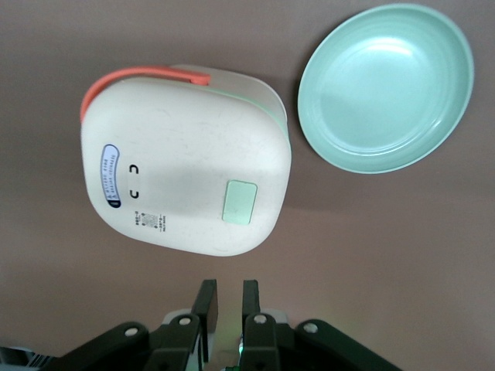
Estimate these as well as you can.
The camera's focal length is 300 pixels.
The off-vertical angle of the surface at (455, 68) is 65°.
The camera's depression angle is 61°.
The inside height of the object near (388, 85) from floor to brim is 1.7cm.
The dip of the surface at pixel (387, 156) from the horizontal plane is 28°.
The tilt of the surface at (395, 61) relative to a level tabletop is 1°.
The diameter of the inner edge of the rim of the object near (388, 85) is 18.9cm.
